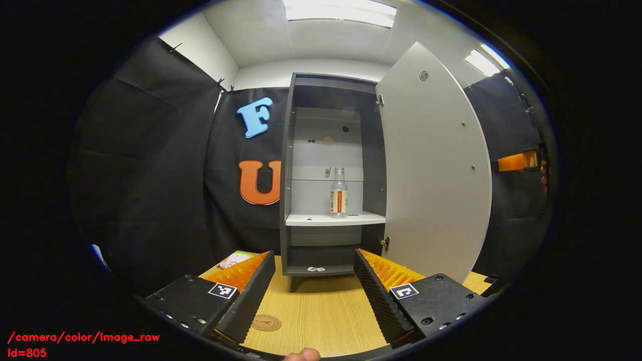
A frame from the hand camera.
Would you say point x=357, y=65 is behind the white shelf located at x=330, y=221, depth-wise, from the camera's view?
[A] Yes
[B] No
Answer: [A]
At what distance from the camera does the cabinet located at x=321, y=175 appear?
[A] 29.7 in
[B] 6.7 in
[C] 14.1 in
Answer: [A]
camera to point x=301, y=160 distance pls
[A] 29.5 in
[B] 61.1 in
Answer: [A]
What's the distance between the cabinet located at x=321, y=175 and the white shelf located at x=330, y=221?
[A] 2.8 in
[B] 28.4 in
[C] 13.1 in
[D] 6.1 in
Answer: [C]
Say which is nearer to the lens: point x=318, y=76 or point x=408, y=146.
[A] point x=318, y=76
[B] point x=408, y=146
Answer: [B]
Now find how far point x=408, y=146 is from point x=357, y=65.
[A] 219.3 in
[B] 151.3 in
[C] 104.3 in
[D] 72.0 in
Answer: [D]
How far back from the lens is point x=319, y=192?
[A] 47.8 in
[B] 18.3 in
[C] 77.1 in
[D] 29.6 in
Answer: [D]
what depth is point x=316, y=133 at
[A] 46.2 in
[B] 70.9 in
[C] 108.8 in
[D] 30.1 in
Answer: [D]
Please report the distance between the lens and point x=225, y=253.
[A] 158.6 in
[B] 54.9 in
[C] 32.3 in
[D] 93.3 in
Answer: [C]
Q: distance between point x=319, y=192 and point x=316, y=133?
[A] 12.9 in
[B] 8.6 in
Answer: [A]
